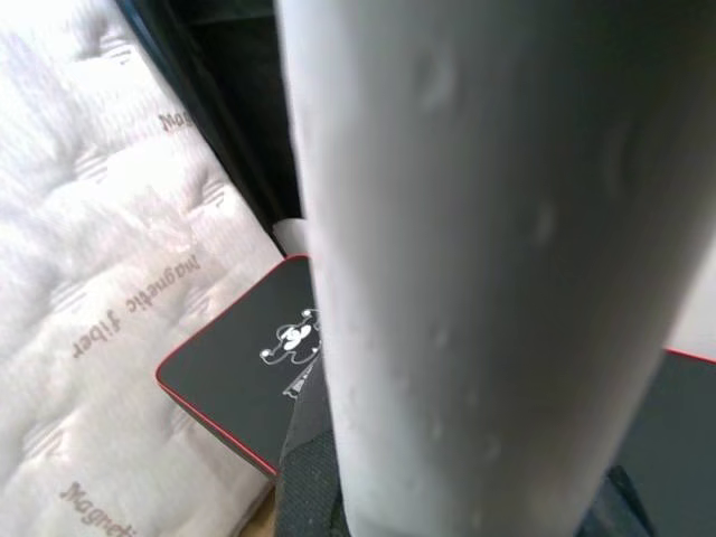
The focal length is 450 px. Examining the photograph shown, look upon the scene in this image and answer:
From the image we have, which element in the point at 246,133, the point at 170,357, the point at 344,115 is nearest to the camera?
the point at 344,115

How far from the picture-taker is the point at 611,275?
0.225ft

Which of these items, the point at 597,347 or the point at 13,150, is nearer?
the point at 597,347

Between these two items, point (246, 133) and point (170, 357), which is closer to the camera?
point (170, 357)

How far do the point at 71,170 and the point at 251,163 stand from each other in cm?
28.7

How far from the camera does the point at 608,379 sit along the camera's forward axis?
0.083 m

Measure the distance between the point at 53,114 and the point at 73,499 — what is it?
1.708 ft

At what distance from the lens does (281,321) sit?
55.7 cm

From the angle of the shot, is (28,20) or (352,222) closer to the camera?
(352,222)

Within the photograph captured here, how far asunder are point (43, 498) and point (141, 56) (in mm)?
647

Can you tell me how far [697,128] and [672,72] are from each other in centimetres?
1.1

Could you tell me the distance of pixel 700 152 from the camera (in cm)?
6.5

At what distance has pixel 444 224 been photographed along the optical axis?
6.2cm

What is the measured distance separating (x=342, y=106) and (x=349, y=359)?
4.1 cm

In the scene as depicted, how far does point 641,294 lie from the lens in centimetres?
8.3

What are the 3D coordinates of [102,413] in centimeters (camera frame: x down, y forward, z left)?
(21.2, 63.2, 36.7)

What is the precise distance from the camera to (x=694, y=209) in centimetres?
7.4

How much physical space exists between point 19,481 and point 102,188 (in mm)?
398

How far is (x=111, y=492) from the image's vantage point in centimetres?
62.6

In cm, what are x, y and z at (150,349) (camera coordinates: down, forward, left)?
(13.1, 68.4, 32.2)

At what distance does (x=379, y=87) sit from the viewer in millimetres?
58

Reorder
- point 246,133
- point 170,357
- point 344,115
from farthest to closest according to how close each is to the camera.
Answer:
point 246,133, point 170,357, point 344,115

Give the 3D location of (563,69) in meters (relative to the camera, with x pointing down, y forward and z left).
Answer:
(-0.023, 0.054, -0.024)
